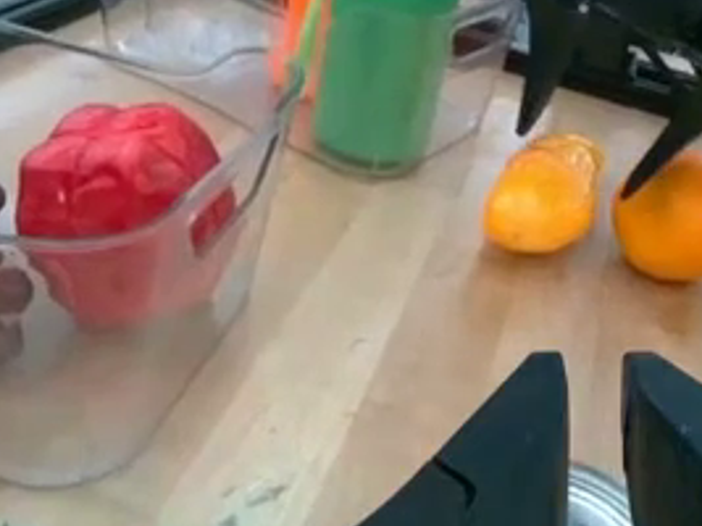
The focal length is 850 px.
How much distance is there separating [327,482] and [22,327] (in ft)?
0.39

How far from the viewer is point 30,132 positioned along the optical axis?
1.628 ft

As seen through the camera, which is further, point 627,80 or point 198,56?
point 627,80

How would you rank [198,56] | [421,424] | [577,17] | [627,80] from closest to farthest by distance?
[421,424], [577,17], [198,56], [627,80]

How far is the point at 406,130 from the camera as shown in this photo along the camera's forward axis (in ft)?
1.65

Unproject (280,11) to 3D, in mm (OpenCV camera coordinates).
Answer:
(-42, -159, 549)

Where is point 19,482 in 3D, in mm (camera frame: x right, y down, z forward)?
(-107, 72, 308)

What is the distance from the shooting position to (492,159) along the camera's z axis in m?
0.56

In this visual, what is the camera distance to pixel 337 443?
338mm

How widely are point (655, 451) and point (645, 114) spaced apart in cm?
62.9

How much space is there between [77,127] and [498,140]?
12.41 inches

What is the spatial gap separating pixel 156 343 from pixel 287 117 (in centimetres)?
10.4

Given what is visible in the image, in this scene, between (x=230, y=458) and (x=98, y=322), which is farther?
(x=230, y=458)

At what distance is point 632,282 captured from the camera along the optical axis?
456 millimetres

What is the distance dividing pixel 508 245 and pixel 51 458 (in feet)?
0.79

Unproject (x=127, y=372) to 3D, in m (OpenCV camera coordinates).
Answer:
(-0.071, 0.035, 0.298)

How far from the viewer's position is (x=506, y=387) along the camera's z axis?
94mm

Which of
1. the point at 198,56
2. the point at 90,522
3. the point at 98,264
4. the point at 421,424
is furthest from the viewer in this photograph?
the point at 198,56

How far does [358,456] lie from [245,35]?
315 mm

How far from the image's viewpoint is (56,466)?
1.017ft

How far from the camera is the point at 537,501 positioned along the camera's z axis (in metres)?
0.07

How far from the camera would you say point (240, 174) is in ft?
1.03
